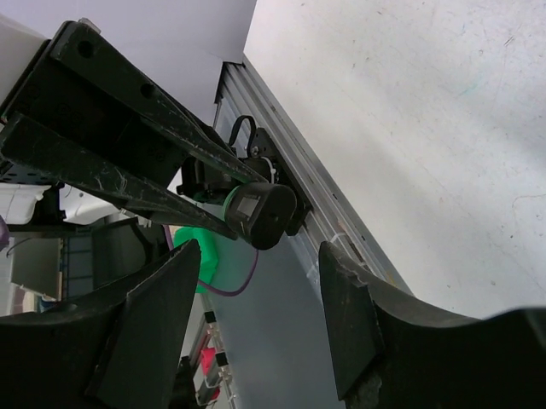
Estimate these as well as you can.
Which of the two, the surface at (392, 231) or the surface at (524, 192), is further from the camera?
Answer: the surface at (392, 231)
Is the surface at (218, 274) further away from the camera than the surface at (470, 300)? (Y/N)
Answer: Y
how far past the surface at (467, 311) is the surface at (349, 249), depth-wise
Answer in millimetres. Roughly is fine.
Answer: 134 mm
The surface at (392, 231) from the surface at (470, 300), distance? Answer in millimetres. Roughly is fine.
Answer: 94 mm
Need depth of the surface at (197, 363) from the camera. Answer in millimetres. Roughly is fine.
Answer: 976 mm
